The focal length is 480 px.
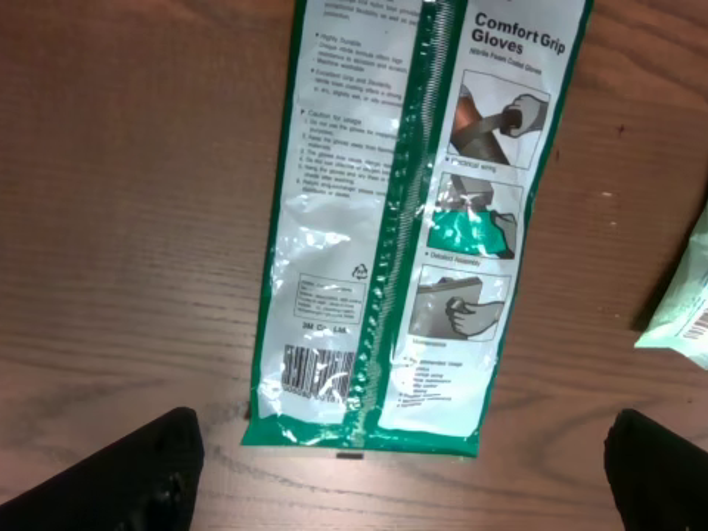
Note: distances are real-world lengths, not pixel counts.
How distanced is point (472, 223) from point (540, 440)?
0.522 ft

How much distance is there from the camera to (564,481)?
0.309m

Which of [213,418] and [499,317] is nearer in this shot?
[499,317]

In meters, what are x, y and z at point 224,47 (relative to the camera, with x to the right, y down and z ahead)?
(-0.059, -0.100, 0.226)

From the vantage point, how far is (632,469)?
81mm

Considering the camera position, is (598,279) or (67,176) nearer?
(67,176)

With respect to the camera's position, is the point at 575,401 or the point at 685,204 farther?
the point at 575,401

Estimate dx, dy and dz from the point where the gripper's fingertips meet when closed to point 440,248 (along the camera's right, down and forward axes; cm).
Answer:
(3.6, -4.2, 14.7)

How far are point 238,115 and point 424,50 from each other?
92 mm

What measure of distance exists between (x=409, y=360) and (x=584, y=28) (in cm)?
19.1

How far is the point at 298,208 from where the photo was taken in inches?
9.34

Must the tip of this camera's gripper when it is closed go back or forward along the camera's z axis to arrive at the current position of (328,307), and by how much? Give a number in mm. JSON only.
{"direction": "forward", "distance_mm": 154}

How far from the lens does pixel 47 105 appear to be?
0.229 m

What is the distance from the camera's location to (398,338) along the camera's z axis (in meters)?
0.254

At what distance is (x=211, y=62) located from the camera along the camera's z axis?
22.7 centimetres

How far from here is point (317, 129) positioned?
22.8 centimetres

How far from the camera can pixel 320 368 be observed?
0.842 ft

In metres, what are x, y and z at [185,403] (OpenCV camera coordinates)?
(-0.093, 0.076, 0.275)

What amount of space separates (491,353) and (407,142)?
0.125 meters

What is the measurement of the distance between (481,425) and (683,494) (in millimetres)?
237

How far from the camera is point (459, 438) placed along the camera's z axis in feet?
0.921

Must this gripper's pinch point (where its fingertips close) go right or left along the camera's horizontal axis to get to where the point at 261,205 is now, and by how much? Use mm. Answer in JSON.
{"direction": "left", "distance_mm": 54}

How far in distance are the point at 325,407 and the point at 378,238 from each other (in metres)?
0.099

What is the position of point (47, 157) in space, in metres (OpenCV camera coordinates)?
(-0.141, -0.050, 0.235)

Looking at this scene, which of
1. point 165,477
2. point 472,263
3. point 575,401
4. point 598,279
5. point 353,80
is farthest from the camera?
point 575,401

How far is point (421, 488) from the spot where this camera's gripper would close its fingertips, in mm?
237

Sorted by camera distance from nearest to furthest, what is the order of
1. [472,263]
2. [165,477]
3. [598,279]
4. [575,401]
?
[165,477]
[472,263]
[598,279]
[575,401]
